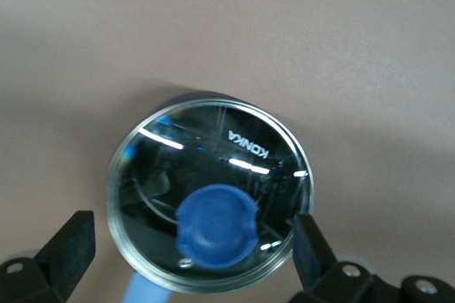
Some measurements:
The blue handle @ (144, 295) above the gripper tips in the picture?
no

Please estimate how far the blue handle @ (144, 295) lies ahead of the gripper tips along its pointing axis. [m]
approximately 0.119 m

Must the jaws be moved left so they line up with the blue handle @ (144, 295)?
yes

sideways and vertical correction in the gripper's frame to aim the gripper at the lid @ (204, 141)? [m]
0.001 m right and 0.023 m up

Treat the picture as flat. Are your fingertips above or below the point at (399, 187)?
below

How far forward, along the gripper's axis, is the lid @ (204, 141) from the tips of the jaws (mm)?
approximately 116 mm

